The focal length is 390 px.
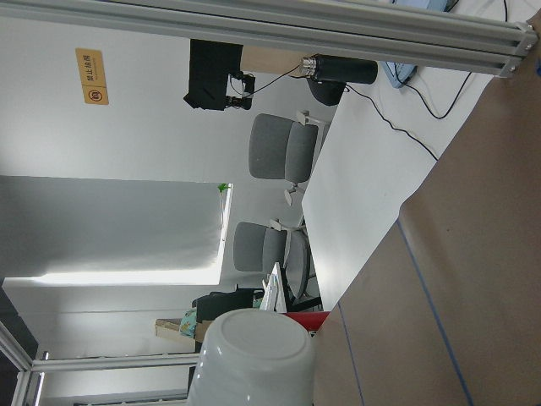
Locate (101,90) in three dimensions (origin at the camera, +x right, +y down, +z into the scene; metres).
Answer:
(-1.147, -0.755, 2.641)

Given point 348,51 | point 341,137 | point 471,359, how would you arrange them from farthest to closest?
point 341,137 > point 471,359 > point 348,51

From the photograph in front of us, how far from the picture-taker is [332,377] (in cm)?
116.9

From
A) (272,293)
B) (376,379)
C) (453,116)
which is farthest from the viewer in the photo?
(272,293)

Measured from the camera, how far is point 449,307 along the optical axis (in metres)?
0.666

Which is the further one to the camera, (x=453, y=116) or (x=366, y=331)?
(x=366, y=331)

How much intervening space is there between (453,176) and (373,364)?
0.507m

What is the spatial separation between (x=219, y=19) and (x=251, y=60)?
2.529 ft

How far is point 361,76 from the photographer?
116.1cm

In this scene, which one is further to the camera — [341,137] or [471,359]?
[341,137]

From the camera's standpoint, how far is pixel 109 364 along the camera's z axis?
4.132 ft

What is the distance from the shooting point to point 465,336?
62.8cm

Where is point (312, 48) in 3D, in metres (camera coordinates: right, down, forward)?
(0.049, -0.185, 0.474)

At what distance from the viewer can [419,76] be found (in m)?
0.945

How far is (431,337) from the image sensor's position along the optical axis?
0.714m

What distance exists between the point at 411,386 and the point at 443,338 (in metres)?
0.159

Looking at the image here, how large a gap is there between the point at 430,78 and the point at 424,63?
444mm

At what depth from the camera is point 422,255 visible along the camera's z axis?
744mm

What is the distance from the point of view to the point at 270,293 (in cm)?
241.5

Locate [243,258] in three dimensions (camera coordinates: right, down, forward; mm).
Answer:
(-232, 462, 3186)

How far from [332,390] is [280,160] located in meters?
1.662

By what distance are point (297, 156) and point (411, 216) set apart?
5.748ft
